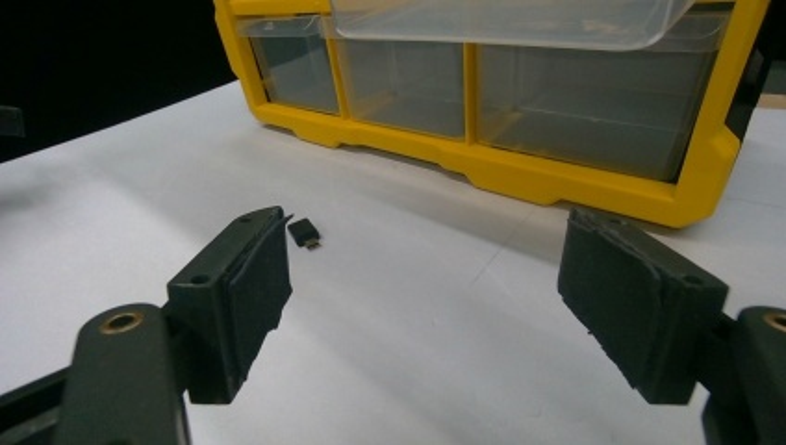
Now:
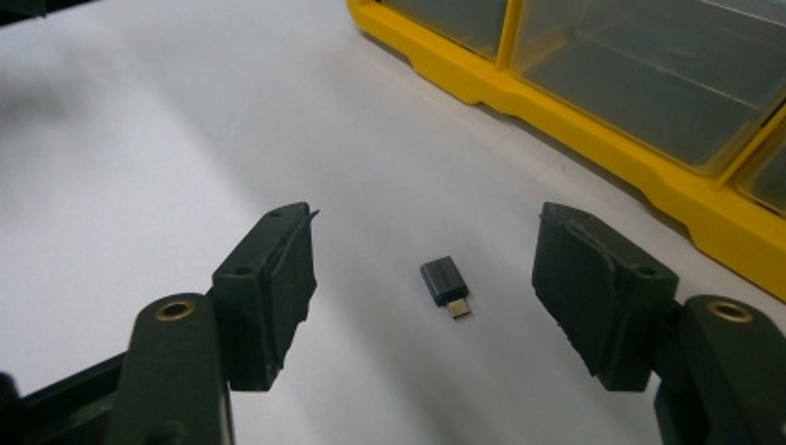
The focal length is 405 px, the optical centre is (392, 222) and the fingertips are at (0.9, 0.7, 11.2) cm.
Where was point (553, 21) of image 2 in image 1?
[377, 88]
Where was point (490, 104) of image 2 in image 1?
[345, 142]
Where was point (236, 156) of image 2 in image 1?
[168, 205]
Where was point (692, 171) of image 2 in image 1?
[453, 140]
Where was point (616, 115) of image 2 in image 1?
[411, 122]
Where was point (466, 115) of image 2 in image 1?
[332, 154]
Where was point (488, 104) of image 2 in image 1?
[344, 142]
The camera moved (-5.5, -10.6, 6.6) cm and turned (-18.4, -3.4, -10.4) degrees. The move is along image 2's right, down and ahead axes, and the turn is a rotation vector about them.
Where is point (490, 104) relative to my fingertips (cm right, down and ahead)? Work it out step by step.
In image 1: (345, 142)
Lens distortion: small
With the camera's turn undone = (345, 142) rotated by (18.4, 3.4, 10.4) degrees = (395, -13)
Shift in y = -13 - 104 = -117 px
Pixels from centre = -13 - 222 = -235 px
Depth = (focal length × move down - pixels from centre × move ahead) / shift = (405 × (-10.6) - (-235) × 6.6) / (-117) = (-4293 - (-1551)) / (-117) = -2742 / (-117) = 23.4 cm
Right of the camera = (x - centre x) × depth / focal length = (490 - 392) × 23.4 / 405 = 5.7 cm
Down from the camera = (y - centre y) × depth / focal length = (104 - 222) × 23.4 / 405 = -6.8 cm
Offset = (right, down, depth) - fingertips = (5.7, -6.8, 23.4) - (0.9, 0.7, 11.2) = (4.8, -7.5, 12.2) cm
Between the fingers? no
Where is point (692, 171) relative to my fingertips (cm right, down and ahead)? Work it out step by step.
In image 1: (453, 140)
Lens distortion: small
With the camera's turn undone = (453, 140) rotated by (18.4, 3.4, 10.4) degrees = (516, 6)
Shift in x = 516 - 692 = -176 px
Pixels from centre = 516 - 392 = 124 px
Depth = (focal length × move right - pixels from centre × move ahead) / shift = (405 × (-5.5) - 124 × 6.6) / (-176) = (-2227.5 - 818.4) / (-176) = -3045.9 / (-176) = 17.3 cm
Right of the camera ≈ 13.0 cm
Down from the camera ≈ -2.2 cm
Offset = (right, down, depth) - fingertips = (13.0, -2.2, 17.3) - (0.9, 0.7, 11.2) = (12.1, -2.9, 6.1) cm
Between the fingers? no
